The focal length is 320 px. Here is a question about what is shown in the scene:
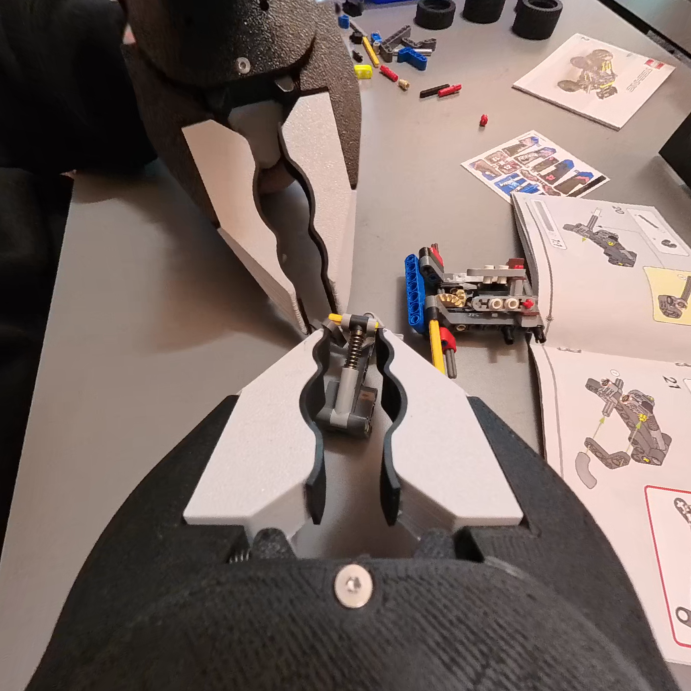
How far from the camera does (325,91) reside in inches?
5.91

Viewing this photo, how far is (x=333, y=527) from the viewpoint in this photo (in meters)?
0.14

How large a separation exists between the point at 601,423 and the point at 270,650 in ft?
0.59

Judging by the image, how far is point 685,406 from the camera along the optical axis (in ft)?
0.52

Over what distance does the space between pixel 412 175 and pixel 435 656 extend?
28.0 centimetres

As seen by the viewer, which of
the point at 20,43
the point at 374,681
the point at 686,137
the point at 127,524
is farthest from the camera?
the point at 686,137

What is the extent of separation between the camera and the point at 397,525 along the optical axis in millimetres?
141

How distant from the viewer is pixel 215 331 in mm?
191

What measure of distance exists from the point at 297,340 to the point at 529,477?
14.1 cm

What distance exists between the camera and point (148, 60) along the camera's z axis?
136 millimetres

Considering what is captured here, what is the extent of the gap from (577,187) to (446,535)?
293mm

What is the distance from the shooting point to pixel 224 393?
0.17 metres

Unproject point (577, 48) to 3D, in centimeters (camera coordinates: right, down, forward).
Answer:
(23.9, -30.5, 34.4)

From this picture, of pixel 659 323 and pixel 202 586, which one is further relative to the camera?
pixel 659 323

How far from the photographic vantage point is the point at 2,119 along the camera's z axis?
229 mm

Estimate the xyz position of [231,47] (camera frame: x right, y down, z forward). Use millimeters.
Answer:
(-46, -119, 138)

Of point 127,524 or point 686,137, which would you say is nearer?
point 127,524

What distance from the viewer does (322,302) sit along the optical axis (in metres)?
0.20

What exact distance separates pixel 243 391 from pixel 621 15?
0.64 metres

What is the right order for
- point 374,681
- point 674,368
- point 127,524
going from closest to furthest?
1. point 374,681
2. point 127,524
3. point 674,368

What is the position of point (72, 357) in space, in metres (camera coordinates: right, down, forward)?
(-0.152, 0.007, 0.183)

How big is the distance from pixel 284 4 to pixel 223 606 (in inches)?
7.79

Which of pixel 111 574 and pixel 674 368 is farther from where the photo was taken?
pixel 674 368
